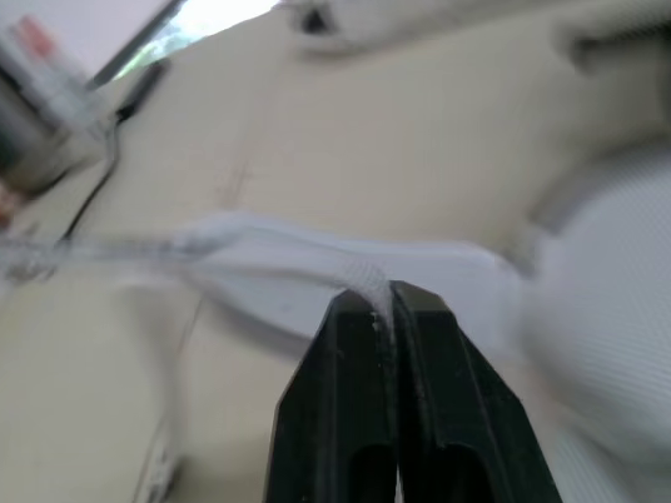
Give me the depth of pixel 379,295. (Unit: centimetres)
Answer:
It's roughly 8.6 cm from the lens.
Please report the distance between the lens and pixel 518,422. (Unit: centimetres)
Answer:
About 6.3 cm.
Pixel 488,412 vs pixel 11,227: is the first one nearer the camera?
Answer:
yes
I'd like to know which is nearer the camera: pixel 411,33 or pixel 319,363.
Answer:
Pixel 319,363 is closest.
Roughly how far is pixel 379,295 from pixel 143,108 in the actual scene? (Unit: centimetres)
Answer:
~51.6 cm
